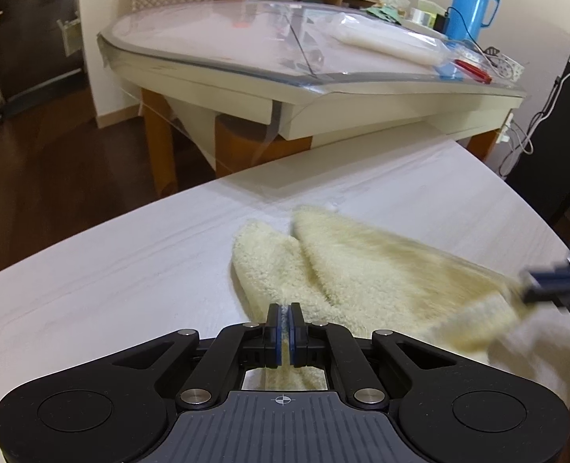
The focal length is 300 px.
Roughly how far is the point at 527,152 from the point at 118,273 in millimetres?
1204

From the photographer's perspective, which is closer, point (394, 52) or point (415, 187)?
point (415, 187)

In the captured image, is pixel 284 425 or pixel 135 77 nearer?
pixel 284 425

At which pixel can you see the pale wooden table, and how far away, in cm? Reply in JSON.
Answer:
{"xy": [104, 278], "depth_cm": 18.7}

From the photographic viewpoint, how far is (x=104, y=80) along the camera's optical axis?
1.24m

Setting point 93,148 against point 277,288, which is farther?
point 93,148

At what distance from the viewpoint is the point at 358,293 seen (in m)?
0.18

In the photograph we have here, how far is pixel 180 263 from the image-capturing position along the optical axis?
0.20 m

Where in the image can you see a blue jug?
(472, 8)

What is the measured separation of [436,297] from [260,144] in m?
0.21

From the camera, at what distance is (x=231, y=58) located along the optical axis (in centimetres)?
24.7

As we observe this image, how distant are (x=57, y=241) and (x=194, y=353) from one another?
3.989 feet

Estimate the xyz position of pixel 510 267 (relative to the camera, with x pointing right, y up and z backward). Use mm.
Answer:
(236, -35, -241)

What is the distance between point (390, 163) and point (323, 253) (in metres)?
0.18

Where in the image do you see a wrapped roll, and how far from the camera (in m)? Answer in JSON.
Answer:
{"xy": [383, 42], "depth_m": 0.336}

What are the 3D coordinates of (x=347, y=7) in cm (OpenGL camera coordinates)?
(35.5, 127.0, -129.2)

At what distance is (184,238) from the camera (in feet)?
0.72

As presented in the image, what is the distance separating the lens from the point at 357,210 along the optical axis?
0.26 metres

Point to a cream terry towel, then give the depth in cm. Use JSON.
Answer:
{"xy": [360, 263], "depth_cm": 19.3}

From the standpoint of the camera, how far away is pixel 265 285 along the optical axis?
7.11 inches

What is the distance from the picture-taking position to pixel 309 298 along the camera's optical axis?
7.02 inches
